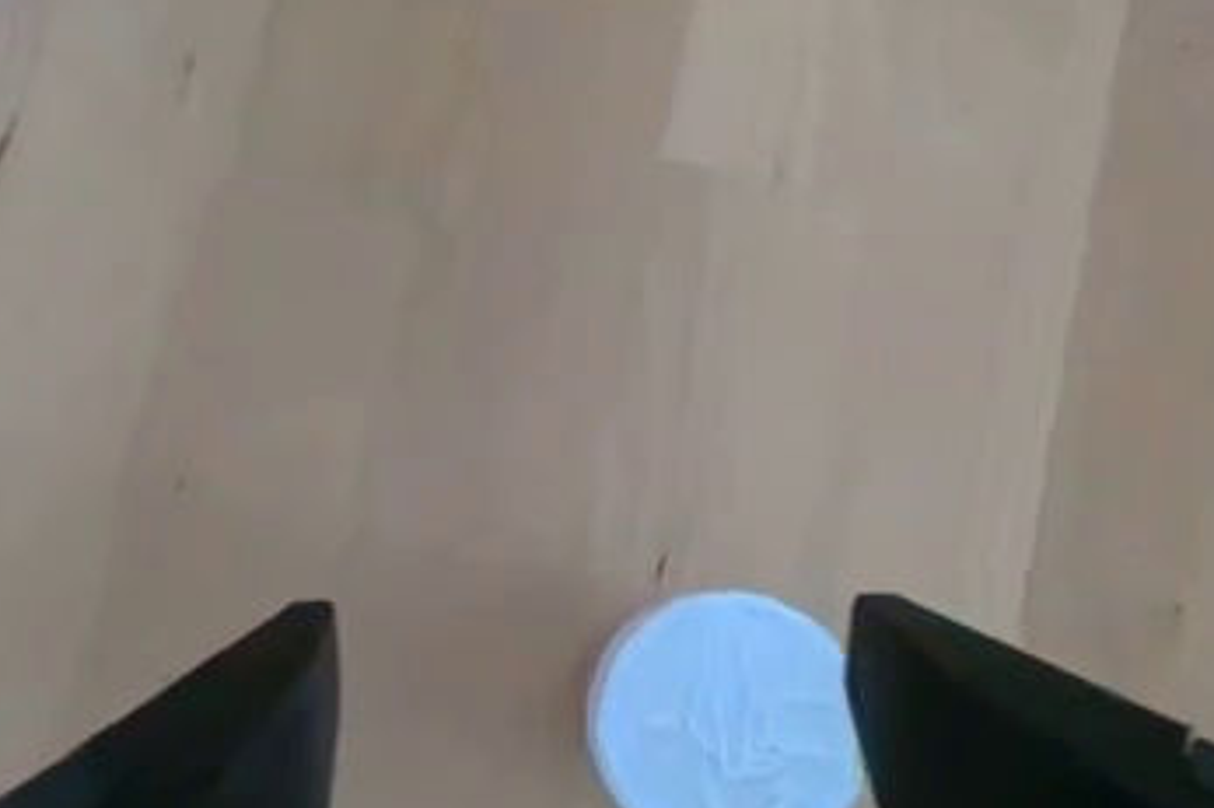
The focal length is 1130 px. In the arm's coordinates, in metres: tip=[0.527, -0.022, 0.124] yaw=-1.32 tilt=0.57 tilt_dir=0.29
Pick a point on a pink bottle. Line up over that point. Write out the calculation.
Pink bottle: pixel (718, 729)
Going straight down, the gripper lands at: (586, 676)
Offset right in the picture ≈ 0.018 m
Offset up in the picture ≈ -0.008 m
Picture right, in the arm's axes = (cos(yaw), sin(yaw)) = (cos(-1.32), sin(-1.32)) = (0.248, -0.969)
Picture up, in the arm's axes = (-sin(yaw), cos(yaw)) = (0.969, 0.248)
Move = offset right × picture right + offset up × picture up = 0.018 × (0.248, -0.969) + (-0.008) × (0.969, 0.248) = (-0.003, -0.019) m
Target = tip + move = (0.527, -0.022) + (-0.003, -0.019) = (0.524, -0.041) m
Length of the move = √((-0.003)² + (-0.019)²) = 0.019 m
Lined up to begin with (within 0.02 m)? 0.019 < 0.02, so yes
